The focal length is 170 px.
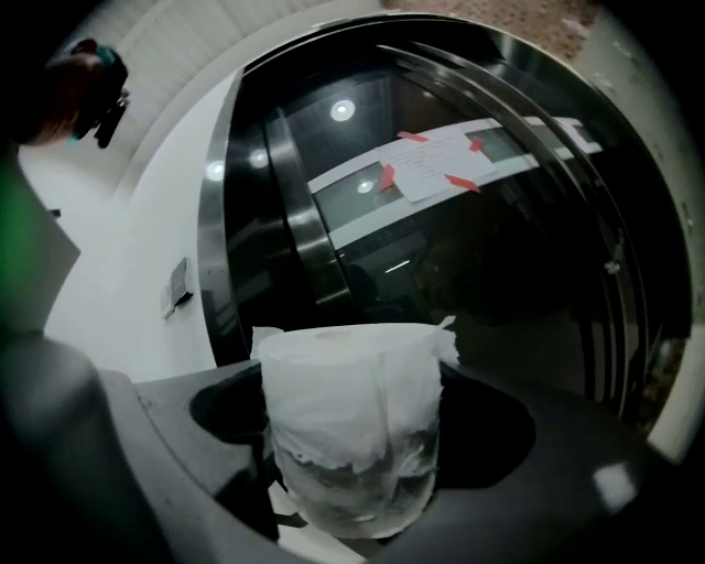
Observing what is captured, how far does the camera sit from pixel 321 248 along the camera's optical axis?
402 millimetres

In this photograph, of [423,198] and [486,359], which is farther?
[423,198]

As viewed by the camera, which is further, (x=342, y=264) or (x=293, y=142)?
(x=293, y=142)

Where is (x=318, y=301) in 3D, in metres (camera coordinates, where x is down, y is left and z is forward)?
(0.047, 0.082, 0.383)

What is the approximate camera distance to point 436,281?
1.122 ft

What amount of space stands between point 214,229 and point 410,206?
15.98 inches

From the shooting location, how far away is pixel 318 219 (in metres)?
0.416

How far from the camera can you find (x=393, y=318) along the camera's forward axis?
35.2 cm

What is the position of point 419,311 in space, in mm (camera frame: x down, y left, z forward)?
(64, -141, 343)

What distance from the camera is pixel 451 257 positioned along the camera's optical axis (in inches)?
13.43

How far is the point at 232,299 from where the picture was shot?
0.182 metres

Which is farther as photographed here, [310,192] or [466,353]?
[310,192]

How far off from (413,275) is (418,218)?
0.459ft

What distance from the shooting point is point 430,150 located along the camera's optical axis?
1.252 feet

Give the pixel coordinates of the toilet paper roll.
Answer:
[349,431]

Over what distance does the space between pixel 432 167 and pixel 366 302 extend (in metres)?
0.399

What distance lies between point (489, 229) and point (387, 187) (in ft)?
0.908

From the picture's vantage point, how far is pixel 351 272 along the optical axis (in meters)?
0.386
